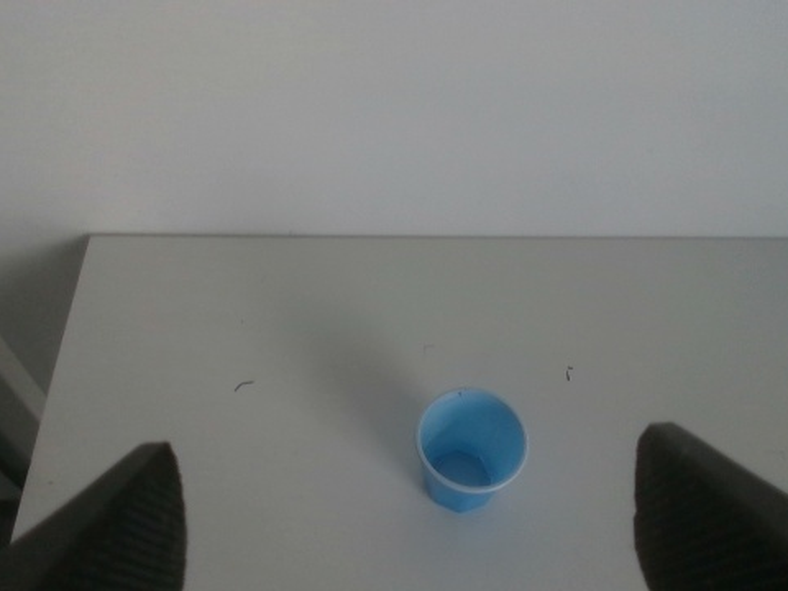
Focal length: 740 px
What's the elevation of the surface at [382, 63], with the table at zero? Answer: 18.9 centimetres
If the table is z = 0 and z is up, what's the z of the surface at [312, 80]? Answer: 17.3 centimetres
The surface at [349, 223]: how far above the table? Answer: 1.7 centimetres
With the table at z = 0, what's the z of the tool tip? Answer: 38.9 centimetres
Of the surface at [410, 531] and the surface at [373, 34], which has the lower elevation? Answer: the surface at [410, 531]
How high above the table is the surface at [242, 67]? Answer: 18.2 centimetres
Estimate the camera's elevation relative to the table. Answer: 50.2 centimetres
